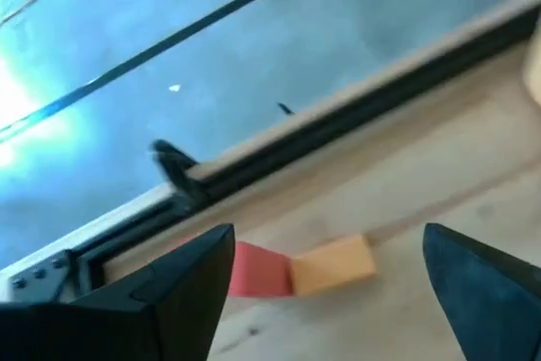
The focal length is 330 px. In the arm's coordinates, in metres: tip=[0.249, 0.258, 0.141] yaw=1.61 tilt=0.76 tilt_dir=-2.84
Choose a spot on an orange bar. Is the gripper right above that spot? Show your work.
Orange bar: pixel (330, 263)
Where the gripper would land: (365, 278)
Error right in the picture ≈ -0.026 m
Error up in the picture ≈ 0.012 m
Picture right, in the arm's axes = (cos(yaw), sin(yaw)) = (cos(1.61), sin(1.61)) = (-0.039, 0.999)
Picture up, in the arm's axes = (-sin(yaw), cos(yaw)) = (-0.999, -0.039)
Move = error right × picture right + error up × picture up = -0.026 × (-0.039, 0.999) + 0.012 × (-0.999, -0.039) = (-0.011, -0.026) m
New position = tip + move = (0.249, 0.258) + (-0.011, -0.026) = (0.238, 0.232) m
Distance to move = √((-0.011)² + (-0.026)²) = 0.028 m
Lined up (within 0.02 m)? 0.028 ≥ 0.02, so no
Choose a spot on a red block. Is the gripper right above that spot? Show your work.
Red block: pixel (257, 271)
Where the gripper would land: (365, 278)
Error right in the picture ≈ -0.058 m
Error up in the picture ≈ 0.000 m
Picture right, in the arm's axes = (cos(yaw), sin(yaw)) = (cos(1.61), sin(1.61)) = (-0.039, 0.999)
Picture up, in the arm's axes = (-sin(yaw), cos(yaw)) = (-0.999, -0.039)
Move = error right × picture right + error up × picture up = -0.058 × (-0.039, 0.999) + 0.000 × (-0.999, -0.039) = (0.002, -0.058) m
New position = tip + move = (0.249, 0.258) + (0.002, -0.058) = (0.251, 0.200) m
Distance to move = √(0.002² + (-0.058)²) = 0.058 m
Lined up (within 0.02 m)? 0.058 ≥ 0.02, so no
